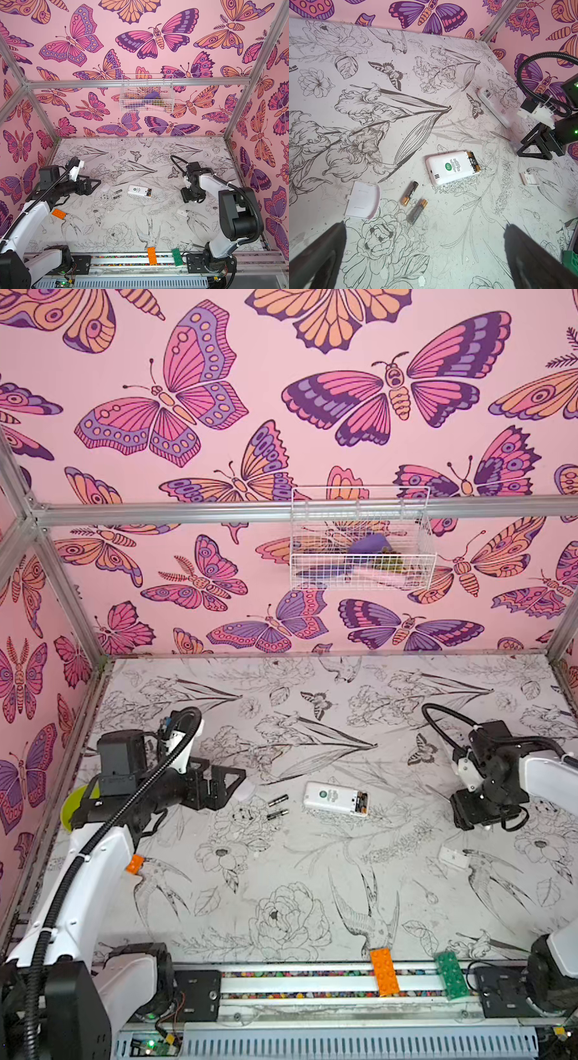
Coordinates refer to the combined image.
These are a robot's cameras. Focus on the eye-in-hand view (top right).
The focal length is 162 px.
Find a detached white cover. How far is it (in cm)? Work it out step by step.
Position in the image: (363, 200)
Opposite edges: (347, 198), (379, 203)
Span in pixels = √((379 - 347)² + (203 - 198)²) = 32 px
True span ≈ 4.7 cm
Depth = focal length · true span / span in pixels = 162 · 4.7 / 32 = 23.8 cm
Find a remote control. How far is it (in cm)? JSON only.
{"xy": [448, 167], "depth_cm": 32.4}
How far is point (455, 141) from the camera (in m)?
0.393
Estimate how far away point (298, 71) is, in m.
0.295
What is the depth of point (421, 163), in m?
0.324
